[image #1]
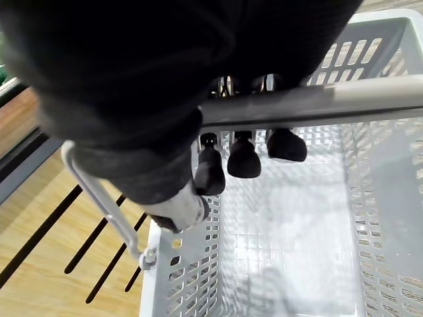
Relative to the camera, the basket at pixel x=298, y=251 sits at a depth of 306 mm.
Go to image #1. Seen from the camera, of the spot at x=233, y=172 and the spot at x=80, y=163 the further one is the spot at x=233, y=172.
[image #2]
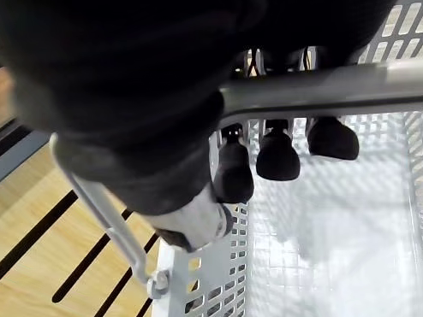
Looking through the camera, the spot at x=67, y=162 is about 65 mm away.
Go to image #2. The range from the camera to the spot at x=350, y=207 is 306 mm.
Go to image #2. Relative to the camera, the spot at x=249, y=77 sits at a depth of 79 mm.
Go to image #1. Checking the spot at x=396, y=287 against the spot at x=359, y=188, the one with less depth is the spot at x=396, y=287.
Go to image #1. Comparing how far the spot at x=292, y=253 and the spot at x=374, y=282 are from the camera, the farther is the spot at x=292, y=253.
